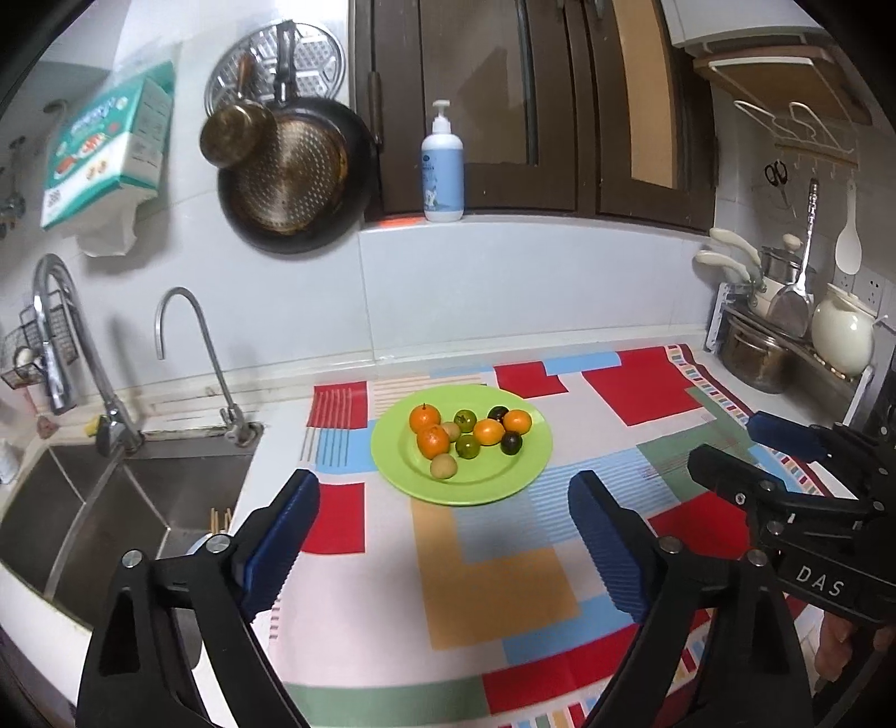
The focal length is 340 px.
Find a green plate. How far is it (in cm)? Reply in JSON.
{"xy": [493, 476], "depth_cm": 36.6}
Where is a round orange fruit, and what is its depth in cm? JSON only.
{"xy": [434, 441], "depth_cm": 37.6}
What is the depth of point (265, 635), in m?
0.200
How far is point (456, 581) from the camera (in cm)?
26.4
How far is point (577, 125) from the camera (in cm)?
43.7
